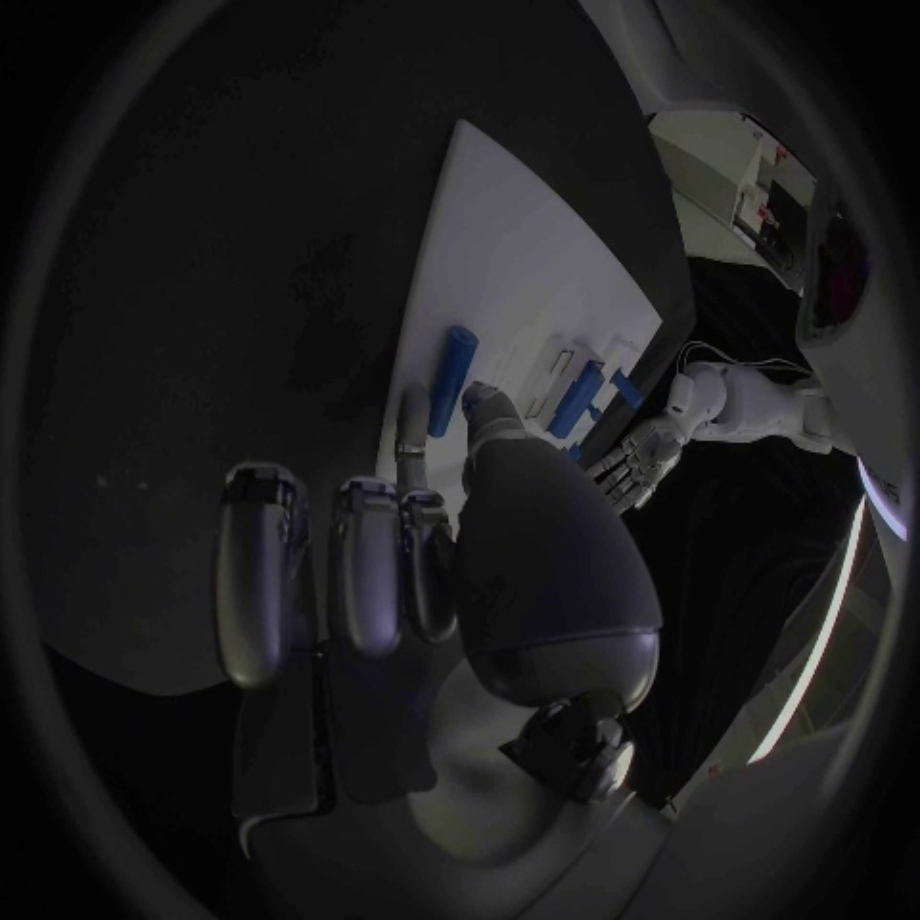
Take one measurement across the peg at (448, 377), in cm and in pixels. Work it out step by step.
True size ≈ 5.6 cm
Edges: (429, 436), (465, 329)
Apparent size = sqrt((465 - 429)^2 + (436 - 329)^2) = 113 px
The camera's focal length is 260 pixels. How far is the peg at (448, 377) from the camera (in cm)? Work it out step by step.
Distance from the camera = focal length * true size / apparent size = 260 * 5.6 / 113 = 12.9 cm
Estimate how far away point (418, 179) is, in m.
0.070
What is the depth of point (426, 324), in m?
0.112
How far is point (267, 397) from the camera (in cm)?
9.2
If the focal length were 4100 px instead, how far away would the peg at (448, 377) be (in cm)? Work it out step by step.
Distance from the camera = focal length * true size / apparent size = 4100 * 5.6 / 113 = 203.2 cm
